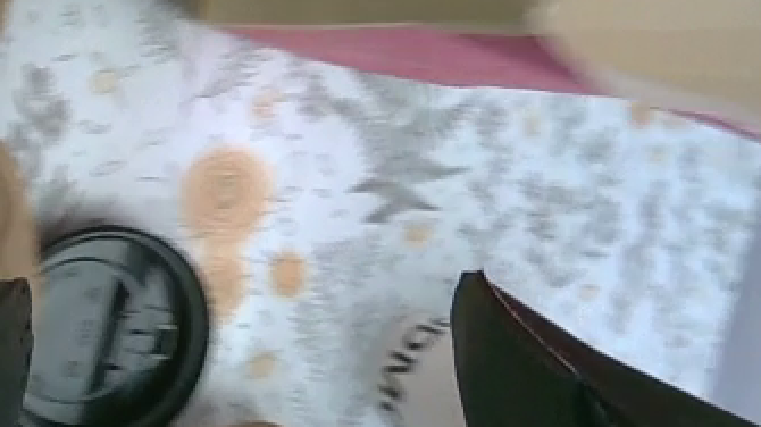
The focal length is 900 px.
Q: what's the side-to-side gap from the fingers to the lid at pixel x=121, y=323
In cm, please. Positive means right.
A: -5.2
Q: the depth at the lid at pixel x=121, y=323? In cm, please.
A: 36.4
